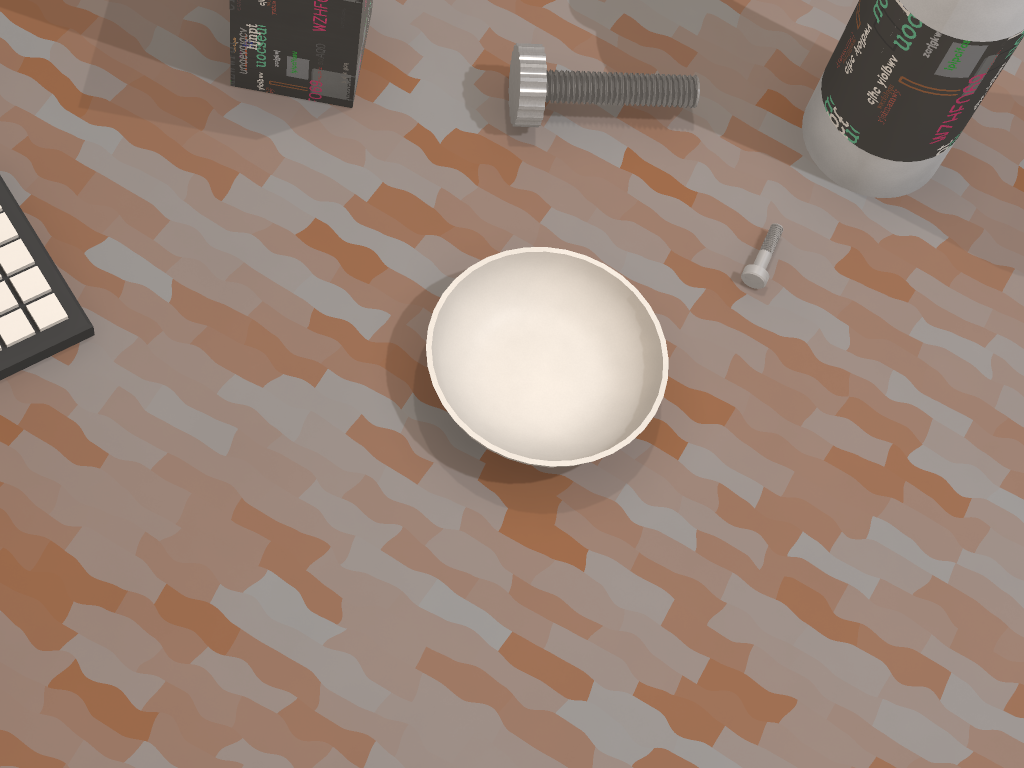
Question: How far are the bowl near 547,357 and the bolt near 587,87 from each other in centimeters? No need to be exact.
Answer: 17

Question: Work out how far the surface at 263,213 is from the surface at 573,189. Measure in centimeters. No need to be exact.
Answer: 18

Question: If I'm looking through this camera, how far away is the bowl near 547,357 in centimeters? No need to be exact.
Answer: 97

Question: What depth does the camera see the bolt near 587,87 at in centimeters? No need to be exact.
Answer: 102

Question: Is the surface at 766,277 less than 60 cm away from where the picture was taken? Write 1 for yes and 0 for no.
Answer: 0

Question: What's the range from the camera to the surface at 573,189 in centimeters? No need to be exact.
Answer: 103

Question: Quick one: depth of the surface at 263,213 in centimeters? No need to be exact.
Answer: 99

Question: Depth reading at the surface at 558,422 in centimeters? No need to be exact.
Answer: 96

